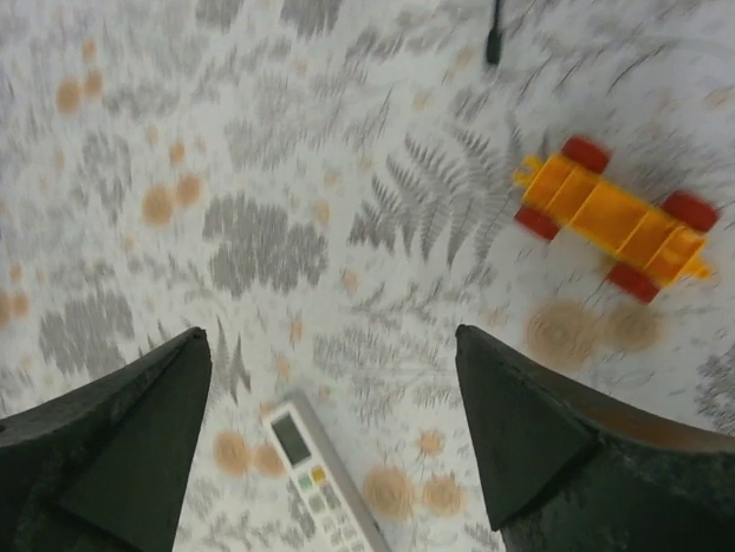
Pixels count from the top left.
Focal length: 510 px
Would nudging the orange toy car a little to the right in the camera's view make the gap between the orange toy car and the gripper smaller or larger?
larger

I want to add a text label beside the orange toy car on its side away from the gripper. Should it go to the right or left of the orange toy car?
right

